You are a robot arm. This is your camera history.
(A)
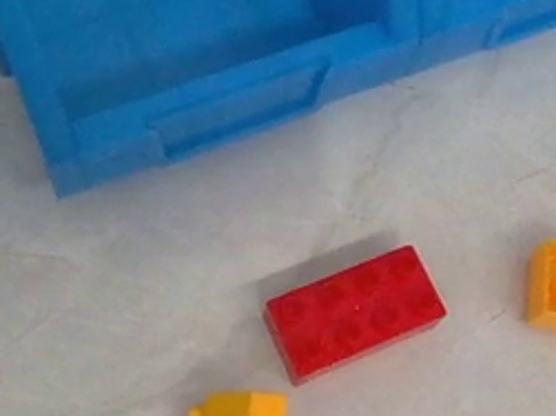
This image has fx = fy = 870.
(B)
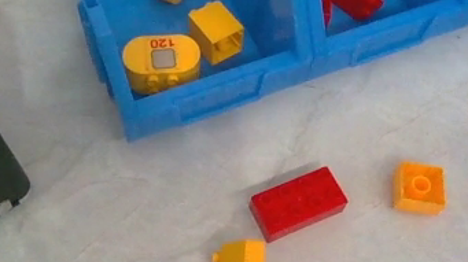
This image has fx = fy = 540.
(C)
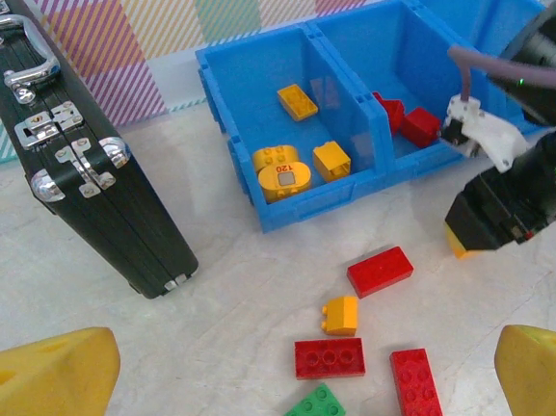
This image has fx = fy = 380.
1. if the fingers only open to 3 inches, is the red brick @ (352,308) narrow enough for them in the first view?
Yes
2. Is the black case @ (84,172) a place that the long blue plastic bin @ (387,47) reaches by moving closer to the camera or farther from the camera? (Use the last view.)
Closer
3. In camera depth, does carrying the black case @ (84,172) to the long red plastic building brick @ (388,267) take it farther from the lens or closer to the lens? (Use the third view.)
Farther
